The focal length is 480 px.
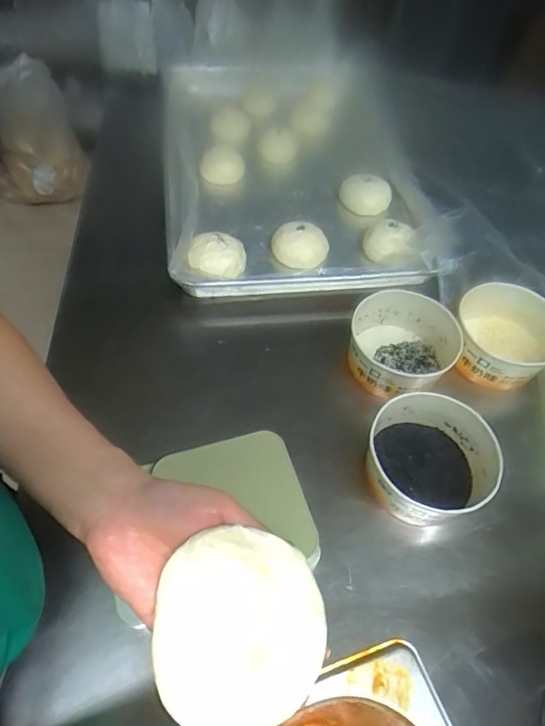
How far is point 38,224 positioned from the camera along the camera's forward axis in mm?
2023

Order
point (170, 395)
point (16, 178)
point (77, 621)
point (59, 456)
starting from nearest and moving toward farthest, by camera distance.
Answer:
point (59, 456) < point (77, 621) < point (170, 395) < point (16, 178)

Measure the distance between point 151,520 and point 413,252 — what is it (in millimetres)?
528

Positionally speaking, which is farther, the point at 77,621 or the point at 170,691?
the point at 77,621

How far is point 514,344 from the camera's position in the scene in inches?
24.88

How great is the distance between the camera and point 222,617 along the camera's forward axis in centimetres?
28.8

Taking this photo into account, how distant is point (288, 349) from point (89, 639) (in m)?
0.373

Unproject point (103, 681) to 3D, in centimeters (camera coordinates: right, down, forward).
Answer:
(-14.2, 26.9, 40.2)

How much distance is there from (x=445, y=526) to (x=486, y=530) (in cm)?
4.3

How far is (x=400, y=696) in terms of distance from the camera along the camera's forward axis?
28.8 centimetres

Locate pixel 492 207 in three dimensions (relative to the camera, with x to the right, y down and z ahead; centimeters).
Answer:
(37.1, -26.2, 80.2)

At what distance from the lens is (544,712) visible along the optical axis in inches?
15.96

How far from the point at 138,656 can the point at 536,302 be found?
596mm

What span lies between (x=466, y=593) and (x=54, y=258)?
2072 mm

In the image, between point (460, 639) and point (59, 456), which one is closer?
point (59, 456)

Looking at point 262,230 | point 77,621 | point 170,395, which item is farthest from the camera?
point 262,230

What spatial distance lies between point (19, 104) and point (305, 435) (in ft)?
5.594

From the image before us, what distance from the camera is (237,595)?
0.950 feet

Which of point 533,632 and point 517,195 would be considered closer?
point 533,632

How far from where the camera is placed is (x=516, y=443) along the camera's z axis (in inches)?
22.73

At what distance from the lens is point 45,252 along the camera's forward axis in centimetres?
205.6

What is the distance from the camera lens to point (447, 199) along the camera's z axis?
794 mm

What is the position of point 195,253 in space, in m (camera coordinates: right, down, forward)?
(-0.108, -0.152, 0.664)
